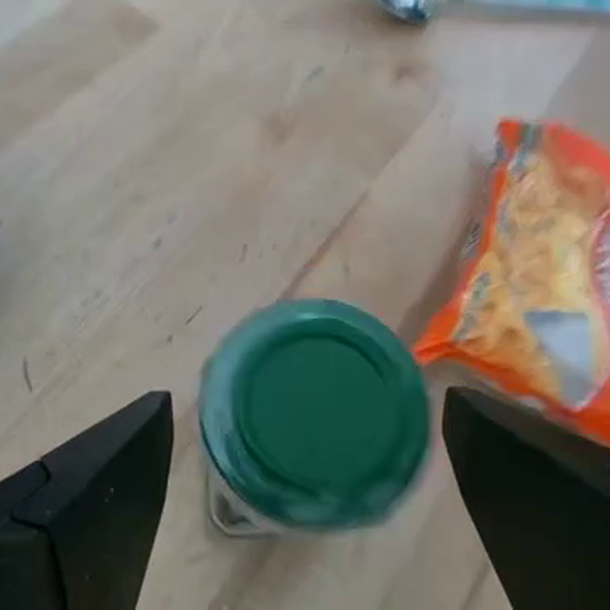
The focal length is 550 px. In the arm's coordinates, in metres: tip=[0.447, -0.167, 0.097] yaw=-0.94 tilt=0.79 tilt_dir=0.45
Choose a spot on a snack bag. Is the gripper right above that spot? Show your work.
Snack bag: at (578, 319)
Spot straight below the gripper: (304, 406)
Gap right in the image ~ 0.117 m
Gap up in the image ~ 0.050 m
Image right, in the arm's axes = (cos(yaw), sin(yaw)) = (cos(-0.94), sin(-0.94)) = (0.590, -0.808)
Image up, in the arm's axes = (-sin(yaw), cos(yaw)) = (0.808, 0.590)
Move = gap right * image right + gap up * image up = 0.117 * (0.590, -0.808) + 0.050 * (0.808, 0.590) = (0.109, -0.065) m
Target = tip + move = (0.447, -0.167) + (0.109, -0.065) = (0.556, -0.232) m
Distance to move = sqrt(0.109**2 + (-0.065)**2) = 0.127 m
Lined up (within 0.02 m)? 0.127 >= 0.02, so no
